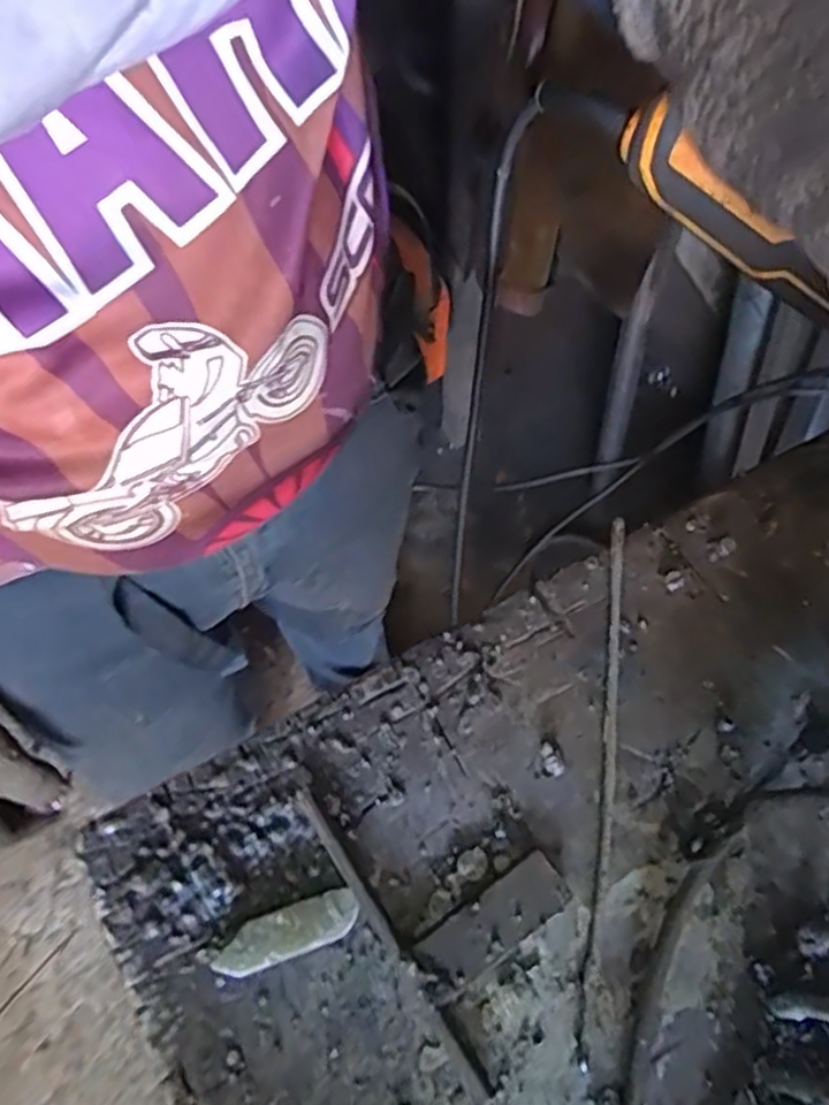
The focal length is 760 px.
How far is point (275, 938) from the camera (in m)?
0.20
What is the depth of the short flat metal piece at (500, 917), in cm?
20.5
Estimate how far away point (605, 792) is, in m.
0.22
